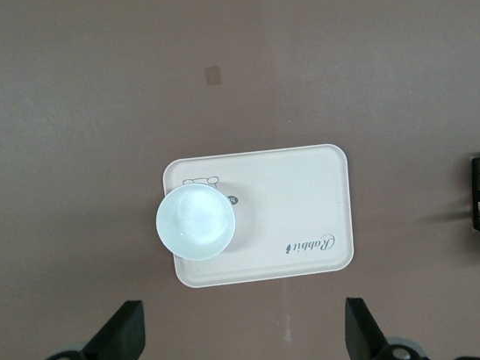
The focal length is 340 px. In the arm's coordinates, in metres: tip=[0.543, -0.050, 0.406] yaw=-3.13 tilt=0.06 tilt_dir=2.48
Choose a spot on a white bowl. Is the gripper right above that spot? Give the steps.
White bowl: at (196, 220)
Spot straight below the gripper: (250, 183)
Offset right in the image ~ -0.091 m
Offset up in the image ~ -0.056 m
Image right, in the arm's axes = (cos(yaw), sin(yaw)) = (cos(-3.13), sin(-3.13)) = (-1.000, -0.012)
Image up, in the arm's axes = (-sin(yaw), cos(yaw)) = (0.012, -1.000)
Move = offset right * image right + offset up * image up = -0.091 * (-1.000, -0.012) + (-0.056) * (0.012, -1.000) = (0.090, 0.057) m
Goal = tip + move = (0.543, -0.050) + (0.090, 0.057) = (0.633, 0.007) m
Length of the move = sqrt(0.090**2 + 0.057**2) = 0.107 m
Lined up (within 0.02 m)? 0.107 >= 0.02, so no
